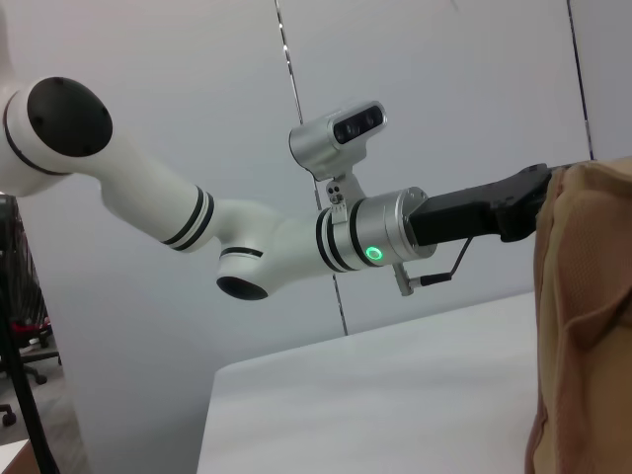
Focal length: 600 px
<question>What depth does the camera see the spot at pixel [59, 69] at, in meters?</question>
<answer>Approximately 0.770 meters</answer>
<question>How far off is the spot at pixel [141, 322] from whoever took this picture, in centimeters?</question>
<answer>Approximately 82.0 centimeters</answer>
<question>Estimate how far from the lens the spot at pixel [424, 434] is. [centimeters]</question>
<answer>Approximately 51.7 centimeters</answer>
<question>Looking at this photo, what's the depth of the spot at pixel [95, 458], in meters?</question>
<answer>Approximately 0.839 meters</answer>
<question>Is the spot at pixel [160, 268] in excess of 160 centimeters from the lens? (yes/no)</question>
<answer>No</answer>
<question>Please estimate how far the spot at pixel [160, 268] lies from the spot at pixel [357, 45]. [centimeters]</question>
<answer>Approximately 40.3 centimeters</answer>
